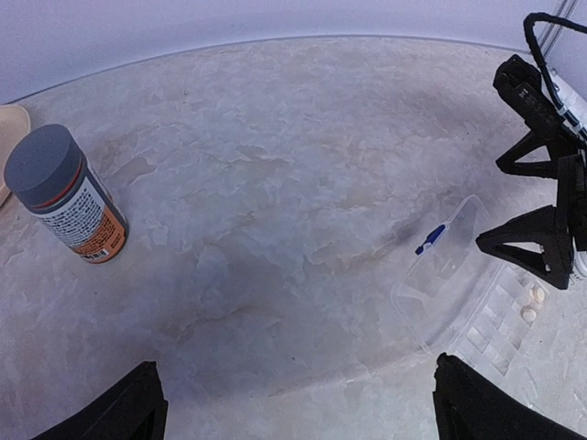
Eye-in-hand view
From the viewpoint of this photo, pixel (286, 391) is 7.7 inches away.
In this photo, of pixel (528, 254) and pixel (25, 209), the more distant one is pixel (25, 209).
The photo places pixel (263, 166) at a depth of 11.3 inches.
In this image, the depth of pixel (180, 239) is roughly 9.7 inches.
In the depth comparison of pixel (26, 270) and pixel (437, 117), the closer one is pixel (26, 270).
